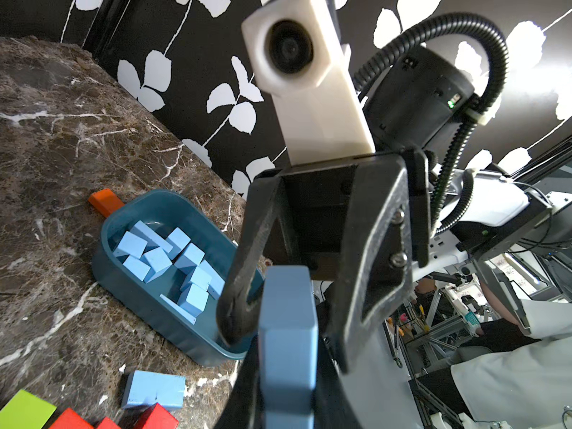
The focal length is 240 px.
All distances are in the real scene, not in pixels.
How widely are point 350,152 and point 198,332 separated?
0.258 meters

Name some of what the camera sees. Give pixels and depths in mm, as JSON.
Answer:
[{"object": "blue building block", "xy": [288, 335], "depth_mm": 58}]

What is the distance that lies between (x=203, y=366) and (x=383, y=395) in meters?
0.517

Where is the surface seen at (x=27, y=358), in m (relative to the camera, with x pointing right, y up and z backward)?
(-0.232, -0.121, -0.214)

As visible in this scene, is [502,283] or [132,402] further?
[502,283]

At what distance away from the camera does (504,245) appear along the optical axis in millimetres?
361

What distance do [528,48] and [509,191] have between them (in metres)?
0.475

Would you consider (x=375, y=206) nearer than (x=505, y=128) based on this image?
Yes

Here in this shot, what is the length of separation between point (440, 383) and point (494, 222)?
3.052ft

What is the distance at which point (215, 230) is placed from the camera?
40.9cm

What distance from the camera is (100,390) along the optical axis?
23.8 cm

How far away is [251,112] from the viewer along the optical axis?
2.094 ft

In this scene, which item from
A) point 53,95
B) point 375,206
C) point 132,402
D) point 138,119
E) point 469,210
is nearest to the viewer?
point 375,206

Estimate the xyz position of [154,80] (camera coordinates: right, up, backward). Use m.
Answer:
(-0.345, 0.331, -0.617)

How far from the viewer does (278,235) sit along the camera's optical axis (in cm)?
12.9

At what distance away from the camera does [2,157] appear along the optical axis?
0.287 meters

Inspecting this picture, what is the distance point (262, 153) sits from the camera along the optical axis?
68.8cm

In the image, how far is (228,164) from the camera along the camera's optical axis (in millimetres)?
709
